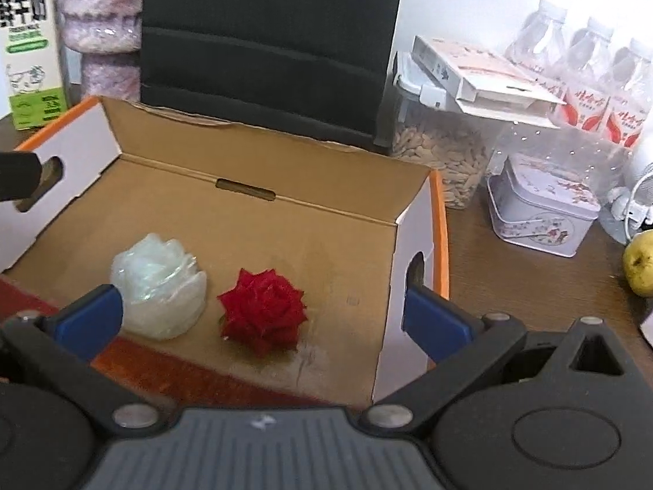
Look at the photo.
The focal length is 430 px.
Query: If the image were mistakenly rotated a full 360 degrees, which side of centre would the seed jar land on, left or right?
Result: right
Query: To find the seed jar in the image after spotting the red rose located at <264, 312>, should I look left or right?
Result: right
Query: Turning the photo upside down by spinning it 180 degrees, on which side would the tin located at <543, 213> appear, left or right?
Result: left
